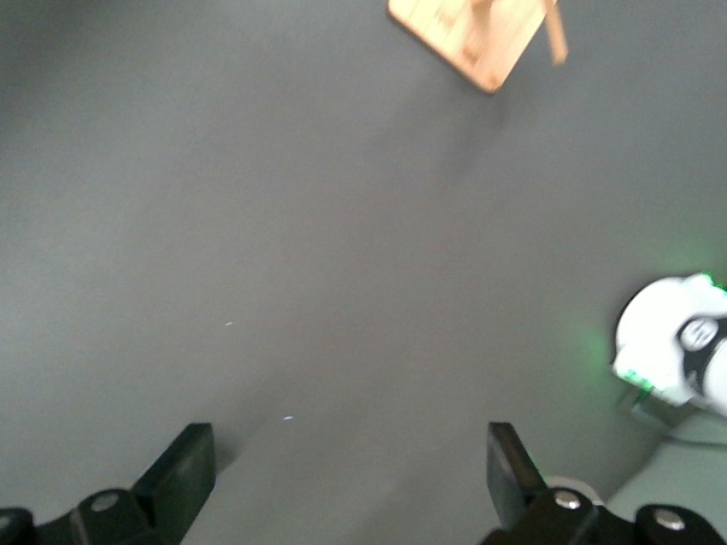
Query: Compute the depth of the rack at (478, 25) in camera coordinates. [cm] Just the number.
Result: 52.4
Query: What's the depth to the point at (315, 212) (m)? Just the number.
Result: 0.560
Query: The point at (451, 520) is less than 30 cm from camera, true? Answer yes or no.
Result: No.
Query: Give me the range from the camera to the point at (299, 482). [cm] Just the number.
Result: 66.1
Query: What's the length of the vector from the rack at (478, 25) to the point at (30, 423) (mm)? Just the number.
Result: 707
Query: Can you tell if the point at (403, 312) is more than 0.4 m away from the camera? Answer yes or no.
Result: Yes.
